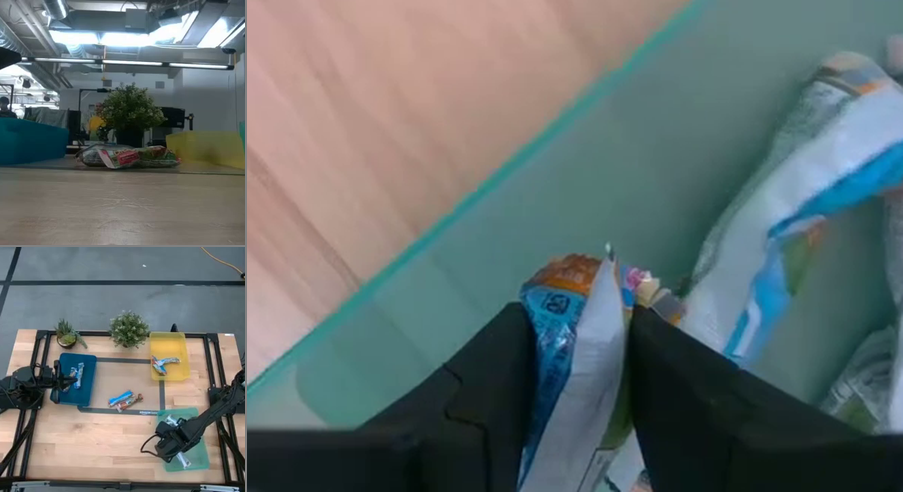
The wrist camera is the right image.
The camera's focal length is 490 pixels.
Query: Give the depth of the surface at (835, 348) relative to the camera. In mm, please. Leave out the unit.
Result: 154
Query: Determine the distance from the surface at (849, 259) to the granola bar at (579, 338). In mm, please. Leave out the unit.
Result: 98
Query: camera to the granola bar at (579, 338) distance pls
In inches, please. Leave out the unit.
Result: 3.5
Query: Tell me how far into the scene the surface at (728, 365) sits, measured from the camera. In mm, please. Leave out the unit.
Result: 75
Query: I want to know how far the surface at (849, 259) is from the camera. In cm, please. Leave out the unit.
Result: 14.6
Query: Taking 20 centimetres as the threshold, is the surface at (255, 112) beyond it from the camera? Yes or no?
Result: No.
